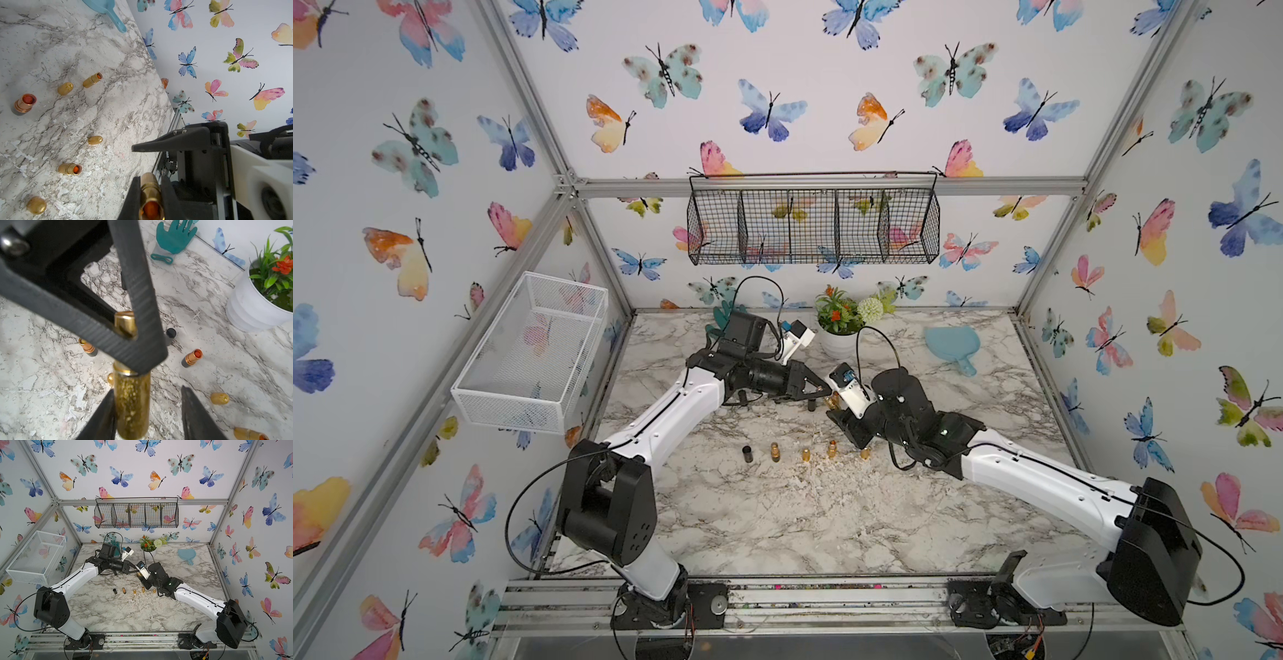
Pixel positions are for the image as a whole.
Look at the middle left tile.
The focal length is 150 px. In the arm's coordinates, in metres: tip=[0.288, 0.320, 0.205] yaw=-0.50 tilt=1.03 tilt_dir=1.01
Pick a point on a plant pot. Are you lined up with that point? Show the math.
Plant pot: at (257, 311)
Spot straight below the gripper: (147, 397)
Error right in the picture: about 0.216 m
Error up in the picture: about 0.144 m
Picture right, in the arm's axes = (cos(yaw), sin(yaw)) = (cos(-0.50), sin(-0.50)) = (0.878, -0.479)
Picture up, in the arm's axes = (-sin(yaw), cos(yaw)) = (0.479, 0.878)
Move = error right * picture right + error up * picture up = 0.216 * (0.878, -0.479) + 0.144 * (0.479, 0.878) = (0.259, 0.023) m
Target = tip + move = (0.288, 0.320) + (0.259, 0.023) = (0.547, 0.343) m
Distance to move = sqrt(0.259^2 + 0.023^2) = 0.260 m
Lined up (within 0.02 m)? 0.260 >= 0.02, so no
